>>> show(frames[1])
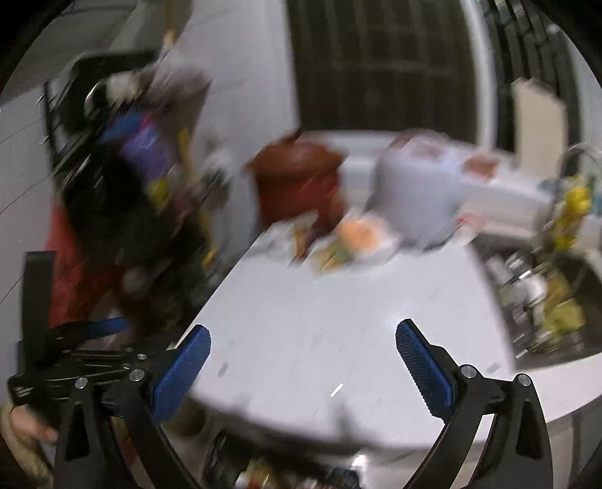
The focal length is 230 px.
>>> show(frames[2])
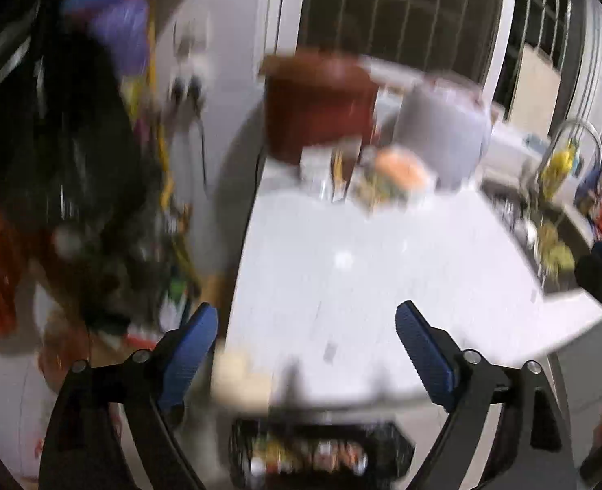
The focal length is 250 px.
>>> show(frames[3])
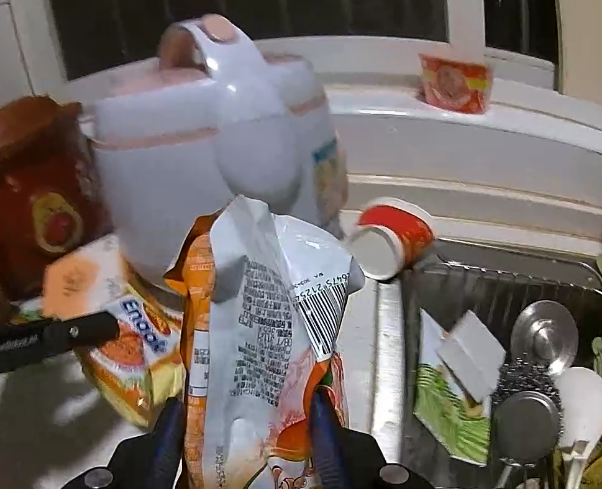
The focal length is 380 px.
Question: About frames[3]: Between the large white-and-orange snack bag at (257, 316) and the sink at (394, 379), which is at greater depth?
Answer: The sink.

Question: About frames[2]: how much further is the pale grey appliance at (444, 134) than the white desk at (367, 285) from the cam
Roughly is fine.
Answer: 0.09 m.

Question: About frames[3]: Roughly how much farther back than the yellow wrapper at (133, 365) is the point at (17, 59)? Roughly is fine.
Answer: 0.26 m.

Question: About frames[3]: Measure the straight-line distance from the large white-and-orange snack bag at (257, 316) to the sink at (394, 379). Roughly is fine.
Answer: 0.19 m.

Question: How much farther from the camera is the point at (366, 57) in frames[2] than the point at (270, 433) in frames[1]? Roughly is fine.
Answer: 0.33 m.

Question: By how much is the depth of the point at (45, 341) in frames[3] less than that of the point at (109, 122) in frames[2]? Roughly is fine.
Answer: 0.10 m.

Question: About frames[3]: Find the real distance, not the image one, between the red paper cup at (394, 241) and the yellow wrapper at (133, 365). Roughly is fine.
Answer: 0.23 m.

